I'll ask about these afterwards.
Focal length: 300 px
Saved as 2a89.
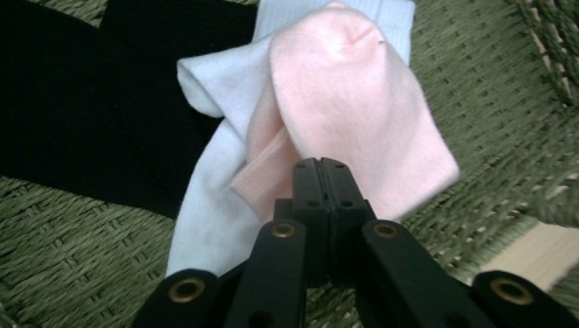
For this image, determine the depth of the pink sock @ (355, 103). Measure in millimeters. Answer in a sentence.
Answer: From where the picture was taken, the pink sock @ (355, 103) is about 109 mm away.
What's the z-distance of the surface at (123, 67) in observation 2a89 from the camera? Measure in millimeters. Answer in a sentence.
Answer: From the lens, the surface at (123, 67) in observation 2a89 is about 140 mm away.
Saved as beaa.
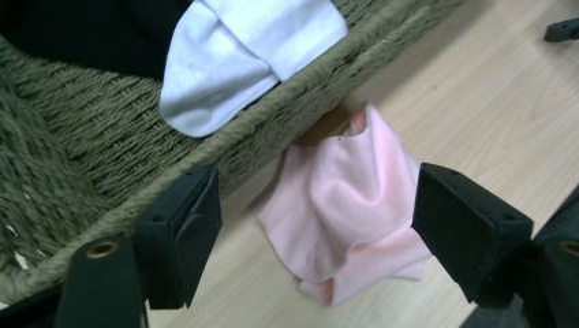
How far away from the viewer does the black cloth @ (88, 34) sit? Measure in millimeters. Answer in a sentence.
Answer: In this image, the depth of the black cloth @ (88, 34) is roughly 201 mm.
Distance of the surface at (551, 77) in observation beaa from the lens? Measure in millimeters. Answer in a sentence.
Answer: The depth at the surface at (551, 77) in observation beaa is 282 mm.
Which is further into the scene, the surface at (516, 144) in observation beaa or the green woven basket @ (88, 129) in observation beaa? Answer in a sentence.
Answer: Of the surface at (516, 144) in observation beaa and the green woven basket @ (88, 129) in observation beaa, the camera is farther from the surface at (516, 144) in observation beaa.
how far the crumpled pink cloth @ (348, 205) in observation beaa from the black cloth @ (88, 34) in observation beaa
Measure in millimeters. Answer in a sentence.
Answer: The crumpled pink cloth @ (348, 205) in observation beaa and the black cloth @ (88, 34) in observation beaa sit about 212 mm from each other.
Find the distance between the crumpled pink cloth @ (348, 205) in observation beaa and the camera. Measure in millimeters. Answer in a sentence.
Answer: Along the camera's viewing axis, the crumpled pink cloth @ (348, 205) in observation beaa is 199 mm out.
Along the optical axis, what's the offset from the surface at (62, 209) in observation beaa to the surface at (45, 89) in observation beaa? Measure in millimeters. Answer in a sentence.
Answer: With the surface at (62, 209) in observation beaa set to zero depth, the surface at (45, 89) in observation beaa sits at 67 mm.
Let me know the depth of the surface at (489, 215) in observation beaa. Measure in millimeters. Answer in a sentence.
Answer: In camera coordinates, the surface at (489, 215) in observation beaa has a depth of 68 mm.
